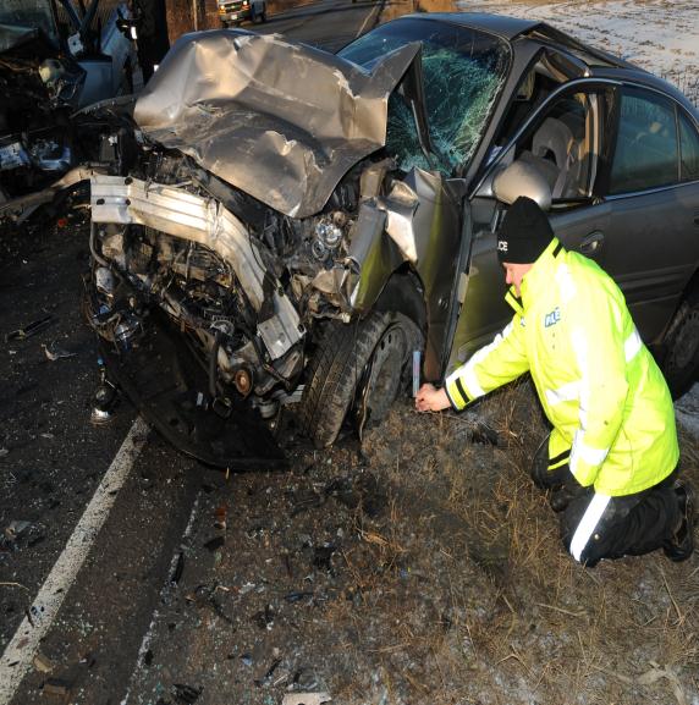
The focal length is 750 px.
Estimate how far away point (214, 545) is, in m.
3.461
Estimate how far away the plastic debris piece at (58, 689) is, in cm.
278.5
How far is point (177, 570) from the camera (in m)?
3.318
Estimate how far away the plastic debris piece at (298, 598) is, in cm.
319.9
